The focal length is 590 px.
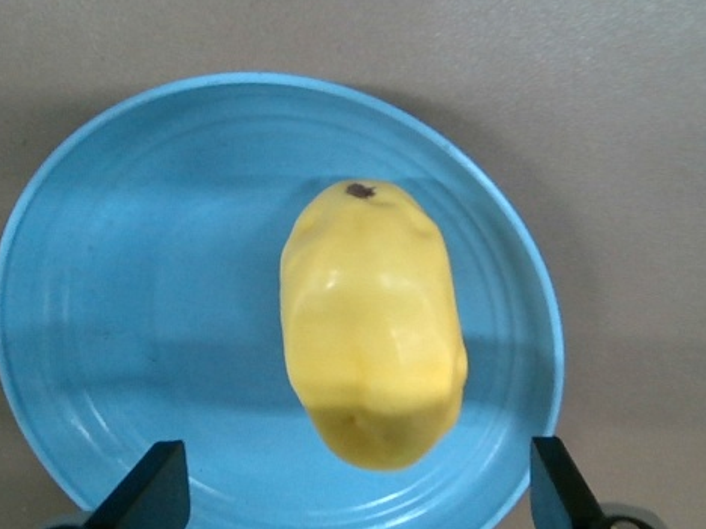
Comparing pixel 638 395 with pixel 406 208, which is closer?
pixel 406 208

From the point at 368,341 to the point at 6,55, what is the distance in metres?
0.166

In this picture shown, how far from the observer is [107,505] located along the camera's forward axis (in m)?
0.124

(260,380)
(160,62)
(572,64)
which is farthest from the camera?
(260,380)

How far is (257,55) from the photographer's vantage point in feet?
0.641

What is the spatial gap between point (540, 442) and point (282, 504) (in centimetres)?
13.7

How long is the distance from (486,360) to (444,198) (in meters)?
0.062

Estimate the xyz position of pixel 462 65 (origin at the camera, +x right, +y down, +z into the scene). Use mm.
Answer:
(36, -65, 186)

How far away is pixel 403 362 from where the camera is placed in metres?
0.152

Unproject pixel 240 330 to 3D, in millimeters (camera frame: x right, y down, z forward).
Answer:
(-42, 25, 226)

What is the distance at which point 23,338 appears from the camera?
0.717ft

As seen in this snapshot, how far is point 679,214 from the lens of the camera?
19.0cm

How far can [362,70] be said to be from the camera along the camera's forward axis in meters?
0.192

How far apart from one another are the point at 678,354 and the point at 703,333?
1.2cm

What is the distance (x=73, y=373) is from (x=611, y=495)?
21.5cm

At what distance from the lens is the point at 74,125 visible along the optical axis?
0.213 meters

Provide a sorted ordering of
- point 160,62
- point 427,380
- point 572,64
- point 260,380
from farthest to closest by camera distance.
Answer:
point 260,380 > point 160,62 > point 572,64 > point 427,380

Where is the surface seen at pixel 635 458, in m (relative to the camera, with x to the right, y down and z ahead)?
(0.110, 0.076, 0.221)

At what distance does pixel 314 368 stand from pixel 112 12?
139 mm

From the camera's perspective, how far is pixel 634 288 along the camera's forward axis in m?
0.200

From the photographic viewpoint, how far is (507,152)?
0.193 m

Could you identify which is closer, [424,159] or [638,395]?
[424,159]
